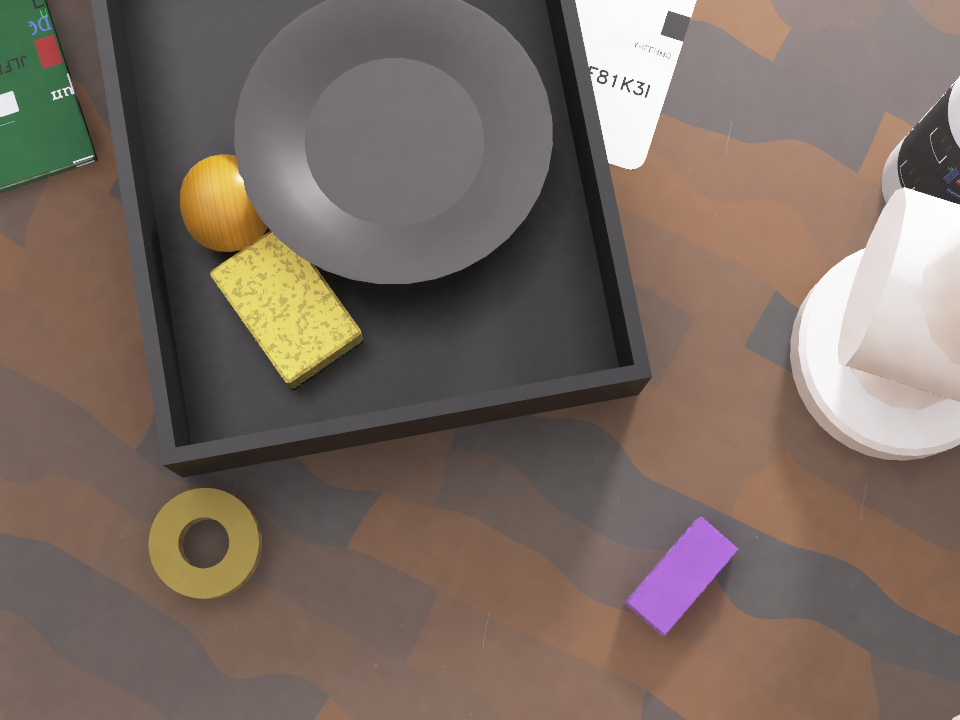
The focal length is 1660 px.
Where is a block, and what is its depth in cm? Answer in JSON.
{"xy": [681, 576], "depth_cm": 104.0}
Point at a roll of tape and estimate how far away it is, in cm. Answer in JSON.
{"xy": [176, 529], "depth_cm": 104.2}
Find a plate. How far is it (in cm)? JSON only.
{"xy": [393, 137], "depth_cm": 106.0}
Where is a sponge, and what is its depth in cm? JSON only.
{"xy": [287, 309], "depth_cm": 104.9}
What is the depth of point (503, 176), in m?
1.05
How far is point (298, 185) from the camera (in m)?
1.05
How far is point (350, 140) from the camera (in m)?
1.06
